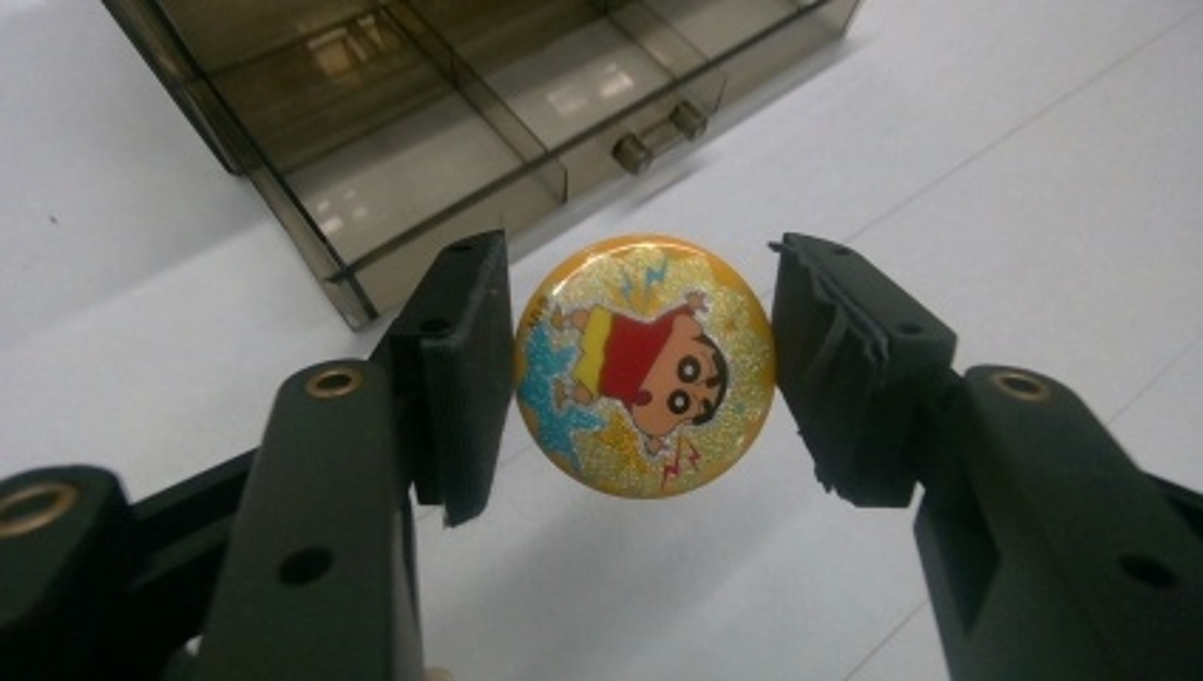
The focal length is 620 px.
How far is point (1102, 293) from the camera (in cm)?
20.8
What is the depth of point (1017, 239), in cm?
21.7
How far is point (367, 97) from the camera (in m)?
0.223
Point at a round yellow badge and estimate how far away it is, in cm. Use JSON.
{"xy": [645, 333], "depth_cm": 10.4}
